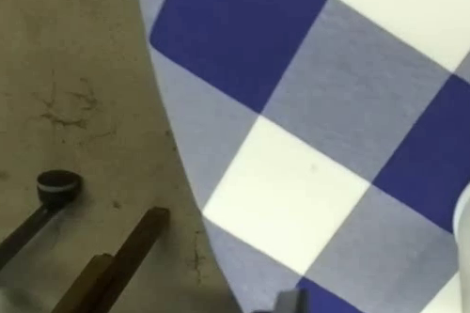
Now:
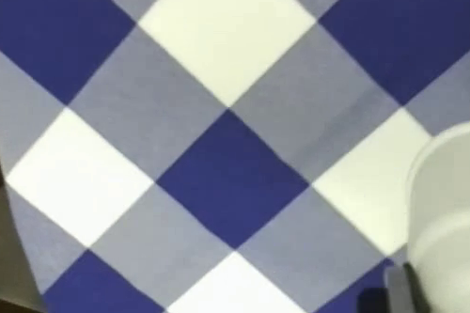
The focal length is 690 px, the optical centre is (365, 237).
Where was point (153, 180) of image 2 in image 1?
[369, 182]
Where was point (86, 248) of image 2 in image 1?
[300, 276]
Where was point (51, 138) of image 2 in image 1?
[247, 154]
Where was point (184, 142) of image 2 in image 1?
[400, 128]
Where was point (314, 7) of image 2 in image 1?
out of view
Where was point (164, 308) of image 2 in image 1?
out of view
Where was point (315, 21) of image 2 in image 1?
out of view
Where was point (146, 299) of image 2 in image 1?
out of view
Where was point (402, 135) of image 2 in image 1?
out of view
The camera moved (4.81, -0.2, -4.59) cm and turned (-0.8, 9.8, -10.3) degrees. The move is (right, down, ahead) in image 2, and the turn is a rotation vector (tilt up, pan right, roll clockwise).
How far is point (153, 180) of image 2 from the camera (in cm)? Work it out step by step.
Match in image 1: (369, 182)
Lens distortion: small
Without the rotation = (369, 182) rotated by (0.8, -9.8, 10.3) degrees = (261, 162)
Disparity in x = 261 − 153 = 108 px
Pixels from centre = 261 − 365 = -104 px
Depth = (focal length × move right − pixels from centre × move ahead) ÷ disparity = (690 × 4.81 − (-104) × (-4.59)) ÷ 108 = (3318.9 − 477.36) ÷ 108 = 2841.54 ÷ 108 = 26.3 cm
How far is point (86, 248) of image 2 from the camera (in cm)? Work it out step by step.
Match in image 1: (300, 276)
Lens distortion: small
Without the rotation = (300, 276) rotated by (0.8, -9.8, 10.3) degrees = (173, 244)
Disparity in x = 173 − 86 = 87 px
Pixels from centre = 173 − 365 = -192 px
Depth = (focal length × move right − pixels from centre × move ahead) ÷ disparity = (690 × 4.81 − (-192) × (-4.59)) ÷ 87 = (3318.9 − 881.28) ÷ 87 = 2437.62 ÷ 87 = 28.0 cm
